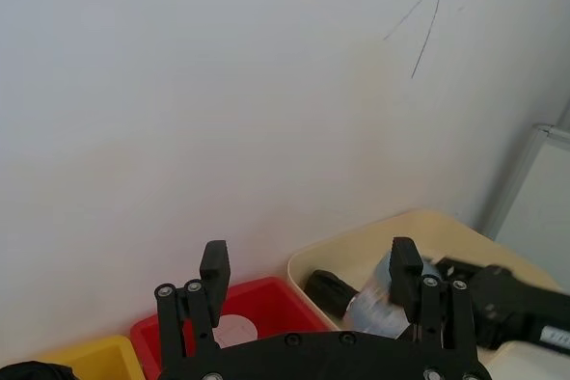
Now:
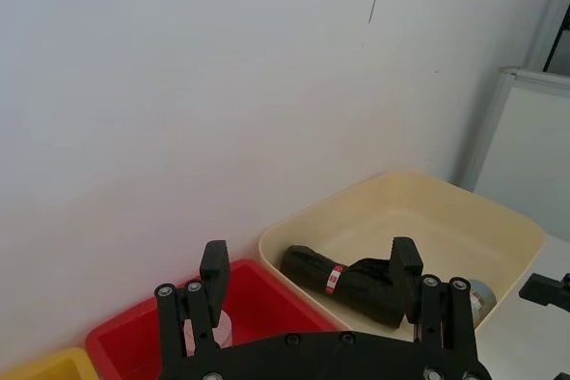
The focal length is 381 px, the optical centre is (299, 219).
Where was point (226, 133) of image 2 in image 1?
[273, 165]
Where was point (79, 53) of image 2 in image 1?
[170, 94]
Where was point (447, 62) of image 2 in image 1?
[481, 115]
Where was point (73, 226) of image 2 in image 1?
[139, 231]
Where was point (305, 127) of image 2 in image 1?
[342, 165]
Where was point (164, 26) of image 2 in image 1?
[238, 75]
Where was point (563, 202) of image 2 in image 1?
out of view
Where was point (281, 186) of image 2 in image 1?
[314, 215]
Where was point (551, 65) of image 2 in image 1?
out of view
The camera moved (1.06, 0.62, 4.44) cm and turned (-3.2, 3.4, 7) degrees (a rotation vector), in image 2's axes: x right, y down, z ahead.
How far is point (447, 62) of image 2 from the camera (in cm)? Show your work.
Match in image 1: (481, 115)
Lens distortion: small
With the camera's turn undone = (481, 115) rotated by (3.2, -3.4, -7) degrees = (442, 75)
Shift in y = 75 - 62 = 13 px
Pixels from centre = 75 - 219 = -144 px
Depth = (focal length * move down - pixels from centre * move ahead) / shift = (381 * 0.62 - (-144) * 4.44) / 13 = (236.22 - (-639.36)) / 13 = 875.58 / 13 = 67.4 cm
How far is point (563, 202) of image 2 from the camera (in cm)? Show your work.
Match in image 1: out of view, so can't triangulate
Depth by eye ≈ 77.0 cm
